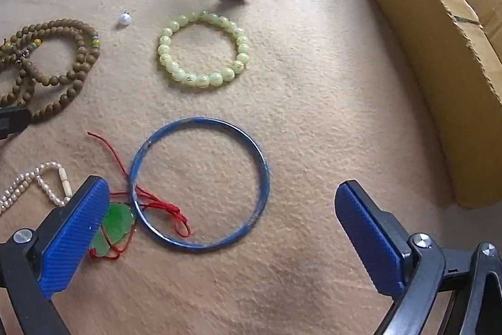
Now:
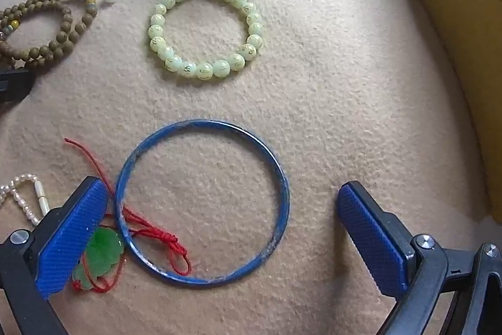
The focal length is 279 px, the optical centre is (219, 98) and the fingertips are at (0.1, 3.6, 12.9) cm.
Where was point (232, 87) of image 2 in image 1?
[224, 94]
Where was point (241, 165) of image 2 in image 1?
[230, 153]
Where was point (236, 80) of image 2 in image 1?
[227, 88]
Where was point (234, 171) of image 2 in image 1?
[225, 157]
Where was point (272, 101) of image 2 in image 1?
[255, 104]
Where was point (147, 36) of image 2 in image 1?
[157, 53]
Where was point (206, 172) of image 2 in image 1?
[203, 158]
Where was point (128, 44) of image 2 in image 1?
[140, 59]
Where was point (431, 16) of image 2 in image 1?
[397, 34]
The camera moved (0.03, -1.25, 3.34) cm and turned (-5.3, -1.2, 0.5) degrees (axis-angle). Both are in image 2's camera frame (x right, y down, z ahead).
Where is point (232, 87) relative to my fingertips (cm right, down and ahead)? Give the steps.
Same point in image 1: (224, 94)
Lens distortion: small
With the camera's turn undone = (224, 94) rotated by (5.3, 1.2, -0.5) degrees = (230, 68)
Shift in y = 68 − 87 = -19 px
Pixels from centre = 68 − 98 = -30 px
Depth = (focal length × move down − pixels from centre × move ahead) ÷ shift = (279 × (-1.25) − (-30) × 3.34) ÷ (-19) = (-348.75 − (-100.2)) ÷ (-19) = -248.55 ÷ (-19) = 13.1 cm
Right of the camera = (x − centre x) × depth ÷ focal length = (232 − 219) × 13.1 ÷ 279 = 0.6 cm
Down from the camera = (y − centre y) × depth ÷ focal length = (87 − 98) × 13.1 ÷ 279 = -0.5 cm
From the fingertips = (right, down, depth) − fingertips = (0.6, -0.5, 13.1) − (0.1, 3.6, 12.9) = (0.5, -4.1, 0.2) cm
Between the fingers? no
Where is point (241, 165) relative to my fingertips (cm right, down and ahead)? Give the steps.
Same point in image 1: (230, 153)
Lens distortion: small
With the camera's turn undone = (230, 153) rotated by (5.3, 1.2, -0.5) degrees = (236, 127)
Shift in y = 127 − 165 = -38 px
Pixels from centre = 127 − 98 = 29 px
Depth = (focal length × move down − pixels from centre × move ahead) ÷ shift = (279 × (-1.25) − 29 × 3.34) ÷ (-38) = (-348.75 − 96.86) ÷ (-38) = -445.61 ÷ (-38) = 11.7 cm
Right of the camera = (x − centre x) × depth ÷ focal length = (241 − 219) × 11.7 ÷ 279 = 0.9 cm
Down from the camera = (y − centre y) × depth ÷ focal length = (165 − 98) × 11.7 ÷ 279 = 2.8 cm
From the fingertips = (right, down, depth) − fingertips = (0.9, 2.8, 11.7) − (0.1, 3.6, 12.9) = (0.8, -0.8, -1.2) cm
Between the fingers? maybe
